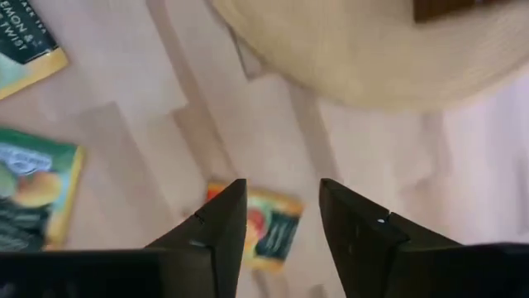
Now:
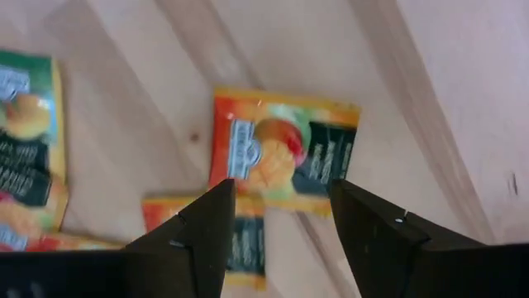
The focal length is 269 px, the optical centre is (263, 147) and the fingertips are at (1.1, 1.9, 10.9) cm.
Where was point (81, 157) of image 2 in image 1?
[81, 224]
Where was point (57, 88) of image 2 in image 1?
[75, 169]
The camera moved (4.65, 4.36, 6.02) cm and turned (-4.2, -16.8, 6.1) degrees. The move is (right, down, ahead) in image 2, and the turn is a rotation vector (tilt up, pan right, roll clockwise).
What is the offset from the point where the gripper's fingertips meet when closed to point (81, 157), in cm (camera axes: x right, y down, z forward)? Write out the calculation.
In image 1: (81, 224)
Lens distortion: small
Without the rotation = (81, 224) rotated by (4.2, 16.8, -6.1) degrees = (188, 207)
Shift in x = 188 - 81 = 107 px
Pixels from centre = 188 - 263 = -75 px
Depth = (focal length × move right - pixels from centre × move ahead) / shift = (269 × 4.65 - (-75) × 6.02) / 107 = (1250.85 - (-451.5)) / 107 = 1702.35 / 107 = 15.9 cm
Right of the camera = (x - centre x) × depth / focal length = (81 - 263) × 15.9 / 269 = -10.8 cm
Down from the camera = (y - centre y) × depth / focal length = (157 - 147) × 15.9 / 269 = 0.6 cm
Offset = (right, down, depth) - fingertips = (-10.8, 0.6, 15.9) - (1.1, 1.9, 10.9) = (-11.9, -1.3, 5.0) cm
If I closed now, would that point be between the fingertips? no
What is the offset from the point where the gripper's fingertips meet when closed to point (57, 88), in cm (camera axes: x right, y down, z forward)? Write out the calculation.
In image 1: (75, 169)
Lens distortion: small
Without the rotation = (75, 169) rotated by (4.2, 16.8, -6.1) degrees = (177, 161)
Shift in x = 177 - 57 = 120 px
Pixels from centre = 177 - 263 = -86 px
Depth = (focal length × move right - pixels from centre × move ahead) / shift = (269 × 4.65 - (-86) × 6.02) / 120 = (1250.85 - (-517.72)) / 120 = 1768.57 / 120 = 14.7 cm
Right of the camera ≈ -11.4 cm
Down from the camera ≈ -3.3 cm
Offset = (right, down, depth) - fingertips = (-11.4, -3.3, 14.7) - (1.1, 1.9, 10.9) = (-12.5, -5.2, 3.8) cm
If I closed now, would that point be between the fingertips? no
